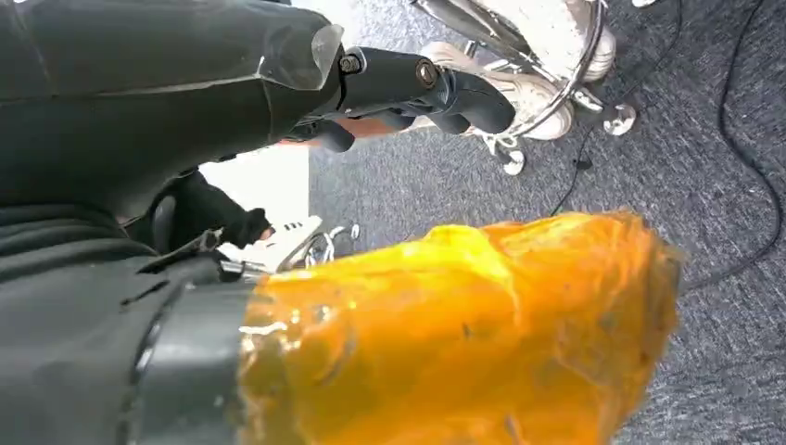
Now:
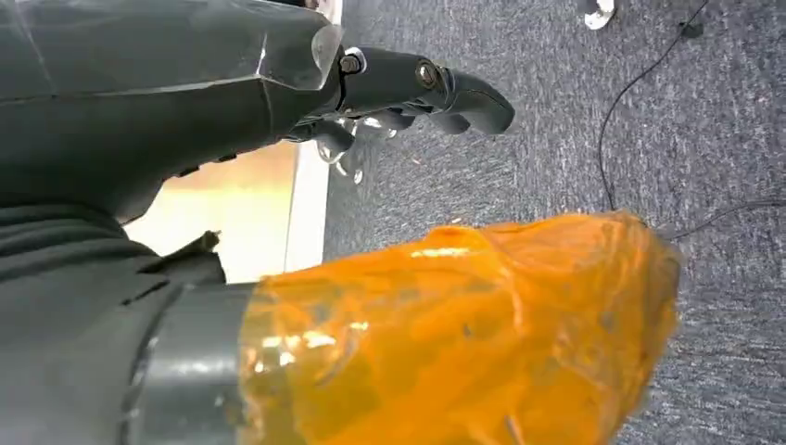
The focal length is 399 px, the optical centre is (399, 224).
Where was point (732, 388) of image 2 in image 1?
out of view
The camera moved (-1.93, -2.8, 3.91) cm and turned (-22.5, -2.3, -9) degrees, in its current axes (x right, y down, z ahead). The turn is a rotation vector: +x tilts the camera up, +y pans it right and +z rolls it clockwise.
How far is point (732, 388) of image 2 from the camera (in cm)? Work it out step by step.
Same point in image 1: out of view, so can't triangulate
Estimated depth ≈ 38.9 cm
